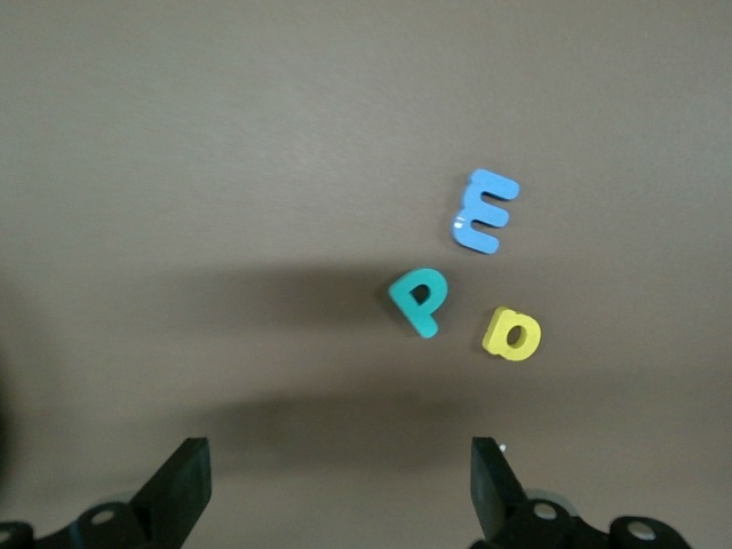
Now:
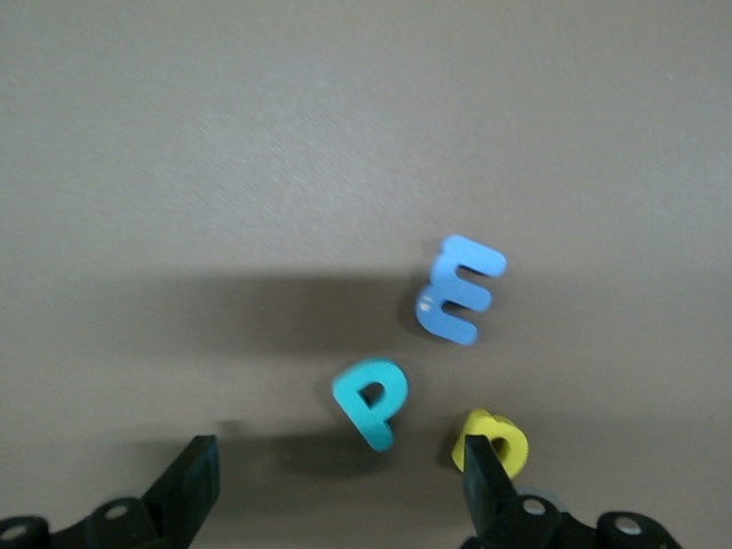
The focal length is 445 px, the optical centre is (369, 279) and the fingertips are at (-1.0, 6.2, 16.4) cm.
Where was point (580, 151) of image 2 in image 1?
[575, 99]
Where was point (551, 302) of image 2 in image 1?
[557, 219]
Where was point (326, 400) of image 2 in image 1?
[384, 301]
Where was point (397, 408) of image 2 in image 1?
[440, 304]
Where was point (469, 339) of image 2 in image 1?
[493, 249]
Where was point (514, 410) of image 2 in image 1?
[530, 304]
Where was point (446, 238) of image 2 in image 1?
[472, 172]
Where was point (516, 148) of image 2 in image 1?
[524, 98]
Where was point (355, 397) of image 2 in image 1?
[406, 297]
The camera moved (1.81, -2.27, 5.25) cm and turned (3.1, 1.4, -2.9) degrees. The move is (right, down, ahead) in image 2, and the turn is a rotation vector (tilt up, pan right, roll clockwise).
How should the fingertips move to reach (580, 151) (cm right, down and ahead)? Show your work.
Same point in image 1: (575, 99)
Lens distortion: small
With the camera's turn undone = (575, 99) rotated by (-3.1, -1.4, 2.9) degrees = (566, 138)
Shift in x = 566 - 580 = -14 px
Pixels from centre = 566 - 369 = 197 px
Depth = (focal length × move right - pixels from centre × move ahead) / shift = (445 × 1.81 - 197 × 5.25) / (-14) = (805.45 - 1034.25) / (-14) = -228.8 / (-14) = 16.3 cm
Right of the camera = (x - centre x) × depth / focal length = (580 - 369) × 16.3 / 445 = 7.7 cm
Down from the camera = (y - centre y) × depth / focal length = (151 - 279) × 16.3 / 445 = -4.7 cm
Offset = (right, down, depth) - fingertips = (7.7, -4.7, 16.3) - (-1.0, 6.2, 16.4) = (8.7, -10.9, -0.1) cm
Between the fingers? no
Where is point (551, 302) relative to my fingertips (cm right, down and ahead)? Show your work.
Same point in image 1: (557, 219)
Lens distortion: small
With the camera's turn undone = (557, 219) rotated by (-3.1, -1.4, 2.9) degrees = (546, 253)
Shift in y = 253 - 302 = -49 px
Pixels from centre = 253 - 279 = -26 px
Depth = (focal length × move down - pixels from centre × move ahead) / shift = (445 × (-2.27) - (-26) × 5.25) / (-49) = (-1010.15 - (-136.5)) / (-49) = -873.65 / (-49) = 17.8 cm
Right of the camera = (x - centre x) × depth / focal length = (551 - 369) × 17.8 / 445 = 7.3 cm
Down from the camera = (y - centre y) × depth / focal length = (302 - 279) × 17.8 / 445 = 0.9 cm
Offset = (right, down, depth) - fingertips = (7.3, 0.9, 17.8) - (-1.0, 6.2, 16.4) = (8.3, -5.3, 1.4) cm
Between the fingers? no
